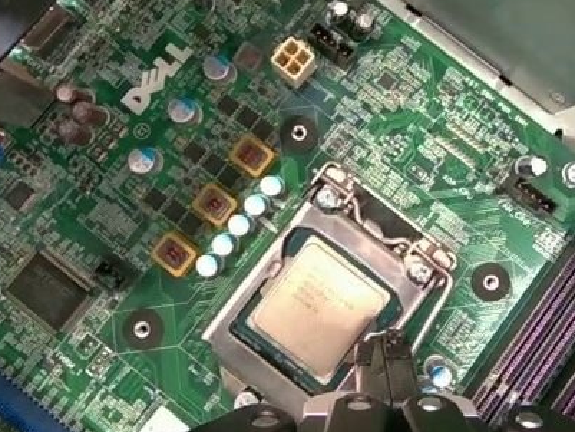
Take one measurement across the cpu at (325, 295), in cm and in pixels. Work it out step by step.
Real size ≈ 3.2 cm
Opposite edges: (283, 350), (350, 264)
Size in pixels = √((350 - 283)² + (350 - 264)²) = 109 px
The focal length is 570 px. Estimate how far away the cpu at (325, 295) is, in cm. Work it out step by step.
Distance from the camera = focal length × real size / size in pixels = 570 × 3.2 / 109 = 16.7 cm
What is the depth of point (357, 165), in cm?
18.0
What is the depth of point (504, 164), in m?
0.182
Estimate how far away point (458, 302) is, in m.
0.176
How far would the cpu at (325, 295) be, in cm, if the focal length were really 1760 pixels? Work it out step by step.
Distance from the camera = focal length × real size / size in pixels = 1760 × 3.2 / 109 = 51.7 cm
